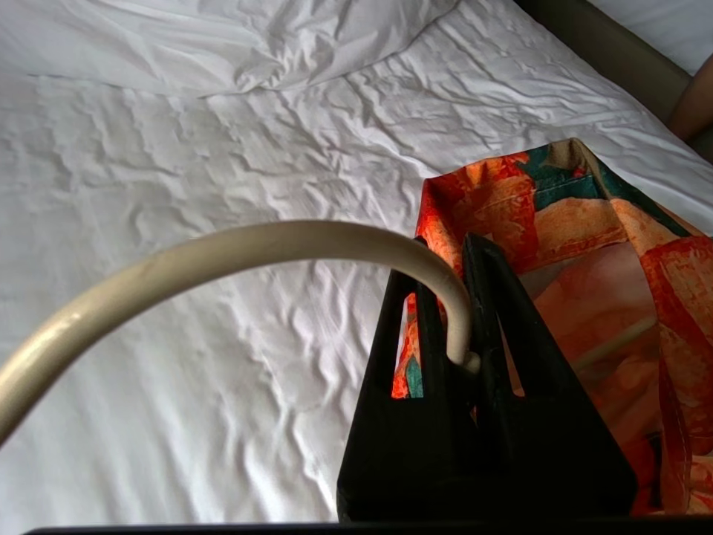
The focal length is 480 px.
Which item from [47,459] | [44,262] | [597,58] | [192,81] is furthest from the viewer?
[597,58]

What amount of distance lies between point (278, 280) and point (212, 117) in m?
0.37

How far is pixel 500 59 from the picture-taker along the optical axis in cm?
93.5

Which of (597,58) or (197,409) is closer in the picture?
(197,409)

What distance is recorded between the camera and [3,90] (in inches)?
36.08

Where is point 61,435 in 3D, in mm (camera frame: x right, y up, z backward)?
(-331, -190, -572)

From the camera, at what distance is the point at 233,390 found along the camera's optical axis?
599mm

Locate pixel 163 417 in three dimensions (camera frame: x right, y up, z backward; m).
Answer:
(-0.223, -0.174, -0.582)

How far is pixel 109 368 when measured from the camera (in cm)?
61.7

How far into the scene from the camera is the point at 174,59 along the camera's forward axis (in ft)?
2.84

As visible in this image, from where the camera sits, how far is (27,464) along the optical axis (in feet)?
1.83

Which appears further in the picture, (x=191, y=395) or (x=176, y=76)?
(x=176, y=76)

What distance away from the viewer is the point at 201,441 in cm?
56.6

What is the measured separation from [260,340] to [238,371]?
0.154 ft

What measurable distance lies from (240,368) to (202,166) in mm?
358

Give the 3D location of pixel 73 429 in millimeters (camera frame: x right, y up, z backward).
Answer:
(-319, -184, -575)

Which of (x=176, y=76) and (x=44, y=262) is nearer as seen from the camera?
(x=44, y=262)

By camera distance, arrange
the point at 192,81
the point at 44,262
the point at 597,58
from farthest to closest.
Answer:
the point at 597,58 → the point at 192,81 → the point at 44,262

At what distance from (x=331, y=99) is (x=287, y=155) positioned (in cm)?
15.4

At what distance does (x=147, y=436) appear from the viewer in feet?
1.87

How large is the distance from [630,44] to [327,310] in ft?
4.73

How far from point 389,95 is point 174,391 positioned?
2.013 feet

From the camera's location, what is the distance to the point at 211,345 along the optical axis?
0.63 meters
